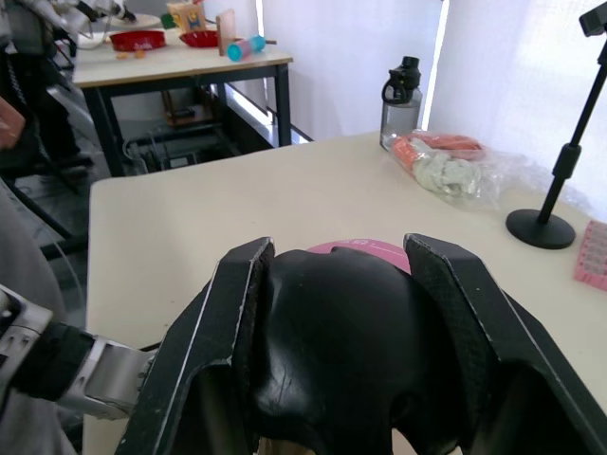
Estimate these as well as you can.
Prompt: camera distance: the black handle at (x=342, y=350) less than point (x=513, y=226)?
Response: Yes

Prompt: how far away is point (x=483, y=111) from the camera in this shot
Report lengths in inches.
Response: Approximately 34.6 inches.

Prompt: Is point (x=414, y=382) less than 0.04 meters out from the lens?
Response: No

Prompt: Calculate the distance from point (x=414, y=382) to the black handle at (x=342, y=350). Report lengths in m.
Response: Just about 0.013 meters.

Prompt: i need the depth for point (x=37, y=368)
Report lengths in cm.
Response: I'd say 26.3 centimeters.

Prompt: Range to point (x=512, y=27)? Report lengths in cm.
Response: Estimated at 77.3 centimeters.

